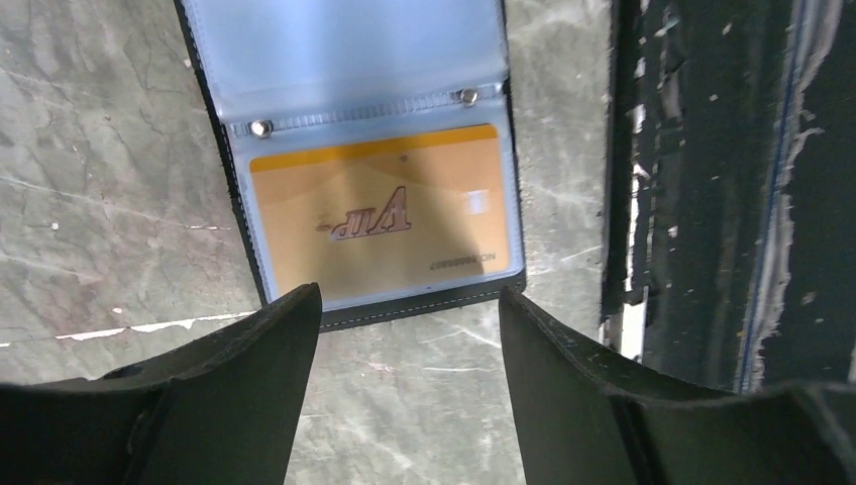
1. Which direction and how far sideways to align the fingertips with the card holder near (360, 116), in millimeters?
16 left
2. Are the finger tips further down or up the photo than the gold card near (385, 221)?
Down
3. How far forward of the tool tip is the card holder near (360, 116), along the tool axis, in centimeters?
4.4
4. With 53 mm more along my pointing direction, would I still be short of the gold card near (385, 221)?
No
